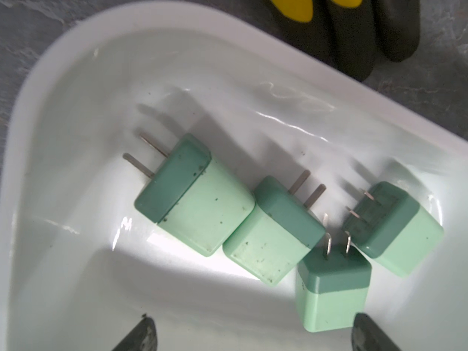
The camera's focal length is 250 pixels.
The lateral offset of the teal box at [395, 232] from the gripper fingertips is 8.4 cm to the right.
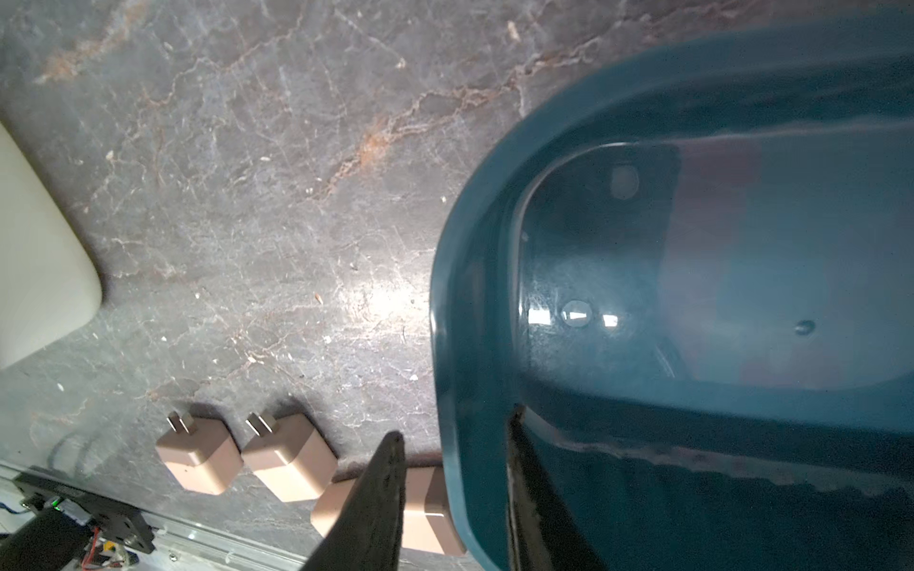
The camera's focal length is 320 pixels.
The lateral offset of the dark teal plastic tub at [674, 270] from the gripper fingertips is 8.4 cm to the right.
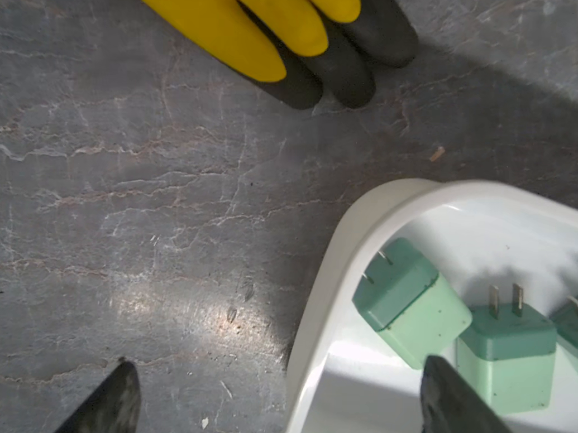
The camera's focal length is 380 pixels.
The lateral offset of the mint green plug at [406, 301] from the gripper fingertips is 6.3 cm to the right.
